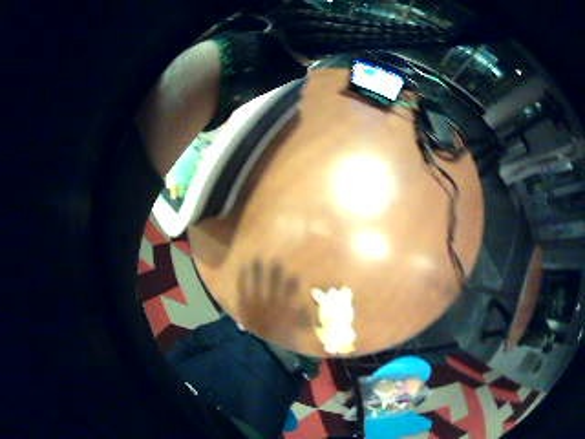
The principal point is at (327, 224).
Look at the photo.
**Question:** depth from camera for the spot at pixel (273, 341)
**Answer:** 23.3 centimetres

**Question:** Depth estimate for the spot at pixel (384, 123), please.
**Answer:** 24.4 centimetres

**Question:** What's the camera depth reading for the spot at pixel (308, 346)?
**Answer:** 22.7 centimetres

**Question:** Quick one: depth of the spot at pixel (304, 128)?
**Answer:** 24.8 centimetres

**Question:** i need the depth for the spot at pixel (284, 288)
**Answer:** 23.3 centimetres

